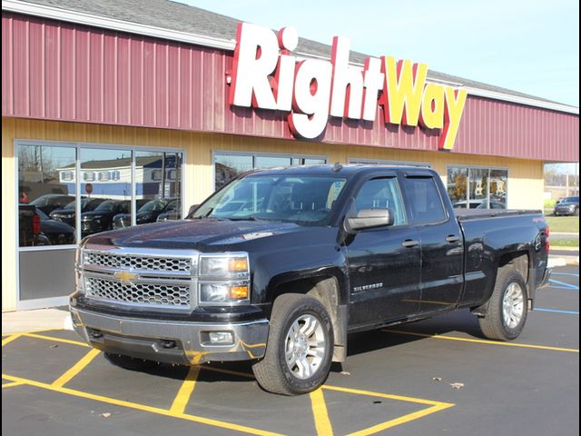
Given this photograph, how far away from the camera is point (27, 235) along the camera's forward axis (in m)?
12.0

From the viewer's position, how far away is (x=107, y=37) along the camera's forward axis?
11945 mm

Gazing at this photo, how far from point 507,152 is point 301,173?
15.5 meters

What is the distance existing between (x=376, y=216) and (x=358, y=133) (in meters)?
9.77

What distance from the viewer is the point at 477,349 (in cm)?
873

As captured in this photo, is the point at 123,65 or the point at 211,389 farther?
the point at 123,65

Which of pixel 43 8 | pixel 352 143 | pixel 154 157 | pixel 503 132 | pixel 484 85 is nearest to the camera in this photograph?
pixel 43 8

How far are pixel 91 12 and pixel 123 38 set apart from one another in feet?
3.48

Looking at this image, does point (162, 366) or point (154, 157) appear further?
point (154, 157)

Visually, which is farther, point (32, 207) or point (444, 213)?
point (32, 207)

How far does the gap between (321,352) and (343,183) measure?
1762 mm

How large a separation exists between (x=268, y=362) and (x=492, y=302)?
3.78 m

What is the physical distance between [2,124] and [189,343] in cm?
708

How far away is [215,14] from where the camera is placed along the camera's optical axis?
20594 mm

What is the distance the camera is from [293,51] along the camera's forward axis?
54.5 feet

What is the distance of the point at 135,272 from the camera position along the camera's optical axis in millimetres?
6309

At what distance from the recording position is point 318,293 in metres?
6.94

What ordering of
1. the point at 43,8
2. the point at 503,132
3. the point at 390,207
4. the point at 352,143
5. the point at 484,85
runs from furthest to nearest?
the point at 484,85 → the point at 503,132 → the point at 352,143 → the point at 43,8 → the point at 390,207

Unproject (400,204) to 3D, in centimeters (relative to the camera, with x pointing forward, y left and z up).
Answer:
(798, -116, 14)

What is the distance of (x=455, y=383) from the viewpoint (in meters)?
7.04

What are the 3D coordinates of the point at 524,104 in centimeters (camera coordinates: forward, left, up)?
(2248, -693, 335)

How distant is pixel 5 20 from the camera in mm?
10789

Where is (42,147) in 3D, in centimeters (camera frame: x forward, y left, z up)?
(1209, 396, 112)
